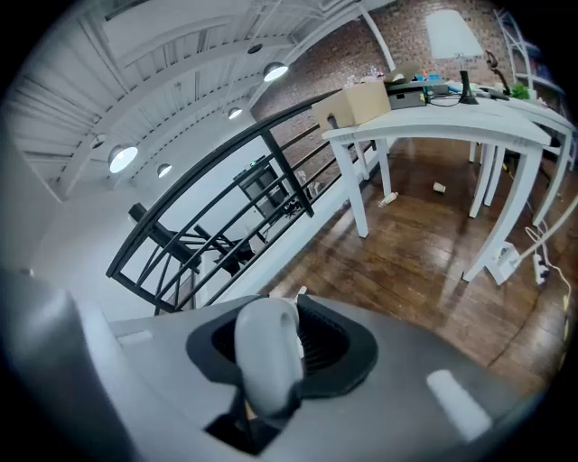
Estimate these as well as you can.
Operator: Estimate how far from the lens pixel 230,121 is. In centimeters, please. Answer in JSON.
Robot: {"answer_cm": 469}
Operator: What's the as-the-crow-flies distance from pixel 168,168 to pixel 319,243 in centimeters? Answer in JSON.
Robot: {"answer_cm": 473}
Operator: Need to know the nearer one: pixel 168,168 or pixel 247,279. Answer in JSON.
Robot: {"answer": "pixel 247,279"}
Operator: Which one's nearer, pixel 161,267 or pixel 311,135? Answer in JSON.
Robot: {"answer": "pixel 161,267"}
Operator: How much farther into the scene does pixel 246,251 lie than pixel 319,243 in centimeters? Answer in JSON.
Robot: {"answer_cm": 406}
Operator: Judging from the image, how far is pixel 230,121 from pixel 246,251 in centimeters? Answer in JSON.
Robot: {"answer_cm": 552}
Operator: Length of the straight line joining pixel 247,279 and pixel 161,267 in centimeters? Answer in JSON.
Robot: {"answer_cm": 297}
